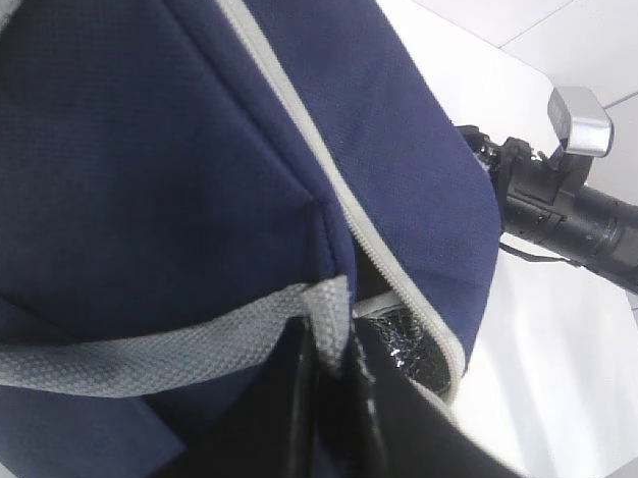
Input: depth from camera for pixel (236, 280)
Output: 0.124 meters
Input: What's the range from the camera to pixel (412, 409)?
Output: 0.083 meters
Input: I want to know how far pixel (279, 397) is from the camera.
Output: 0.088 meters
